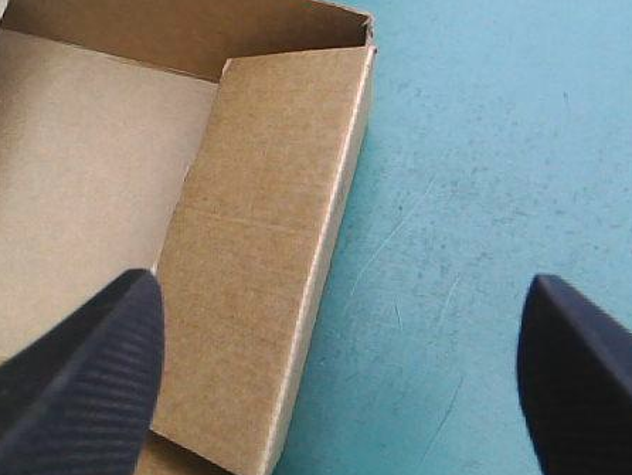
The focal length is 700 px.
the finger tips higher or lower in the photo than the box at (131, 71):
lower
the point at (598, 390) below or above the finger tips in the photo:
below
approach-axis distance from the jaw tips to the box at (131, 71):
12.1 inches
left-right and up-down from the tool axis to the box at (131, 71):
4.9 inches to the left / 1.6 inches down
